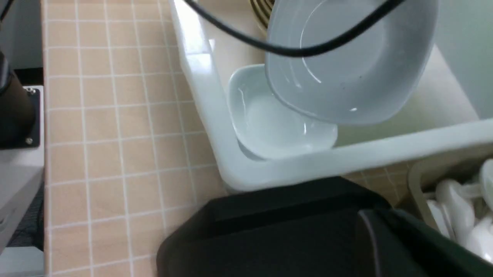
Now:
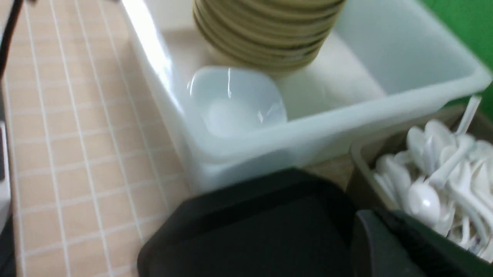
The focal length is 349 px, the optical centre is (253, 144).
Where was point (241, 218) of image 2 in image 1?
[269, 224]
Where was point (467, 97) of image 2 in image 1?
out of view
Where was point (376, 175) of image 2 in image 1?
[430, 202]
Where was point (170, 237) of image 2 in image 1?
[191, 236]
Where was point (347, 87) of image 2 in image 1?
[422, 77]
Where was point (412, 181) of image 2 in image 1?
[476, 220]
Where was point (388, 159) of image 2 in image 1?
[451, 188]
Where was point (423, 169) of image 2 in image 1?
[492, 210]
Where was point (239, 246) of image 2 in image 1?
[262, 254]
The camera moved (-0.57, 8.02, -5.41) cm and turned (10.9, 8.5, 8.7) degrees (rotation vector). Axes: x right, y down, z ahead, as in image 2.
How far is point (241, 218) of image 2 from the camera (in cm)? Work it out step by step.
Match in image 1: (269, 224)
Lens distortion: small
Without the rotation = (269, 224) rotated by (-10.9, -8.5, -8.7) degrees = (235, 298)
Disparity in y = 298 - 218 = 80 px
Pixels from centre = 298 - 144 = 154 px
Depth = (focal length · move down - pixels from centre · move ahead) / disparity = (349 · 8.02 - 154 · (-5.41)) / 80 = (2798.98 - (-833.14)) / 80 = 3632.12 / 80 = 45.4 cm
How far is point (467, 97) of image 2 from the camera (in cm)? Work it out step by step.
Match in image 1: out of view, so can't triangulate
Depth by eye ≈ 57.1 cm
